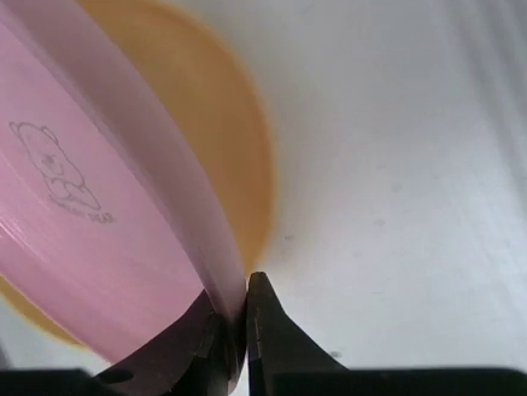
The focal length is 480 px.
[request] From this vantage point, how far off is the pink plate near column 26, row 146? [mm] Number only.
[reply] 147
[request] Sideways distance, fingertips to the pink plate near column 26, row 146? [mm] Number only. Use signs: + is right.
[reply] -66
